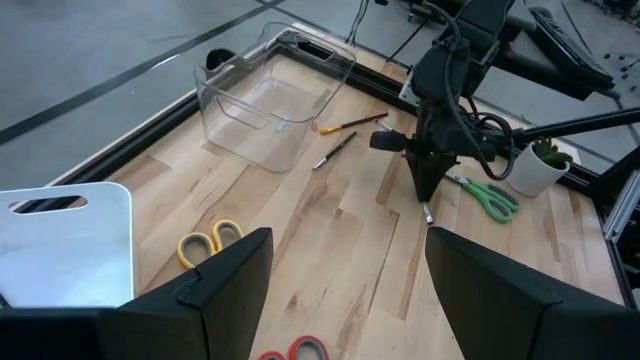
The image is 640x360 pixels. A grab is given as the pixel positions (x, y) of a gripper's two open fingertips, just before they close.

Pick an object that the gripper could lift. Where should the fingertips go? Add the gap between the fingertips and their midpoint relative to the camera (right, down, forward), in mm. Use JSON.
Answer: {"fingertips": [[199, 227], [223, 251]], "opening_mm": 43, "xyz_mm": [-130, 65, 377]}

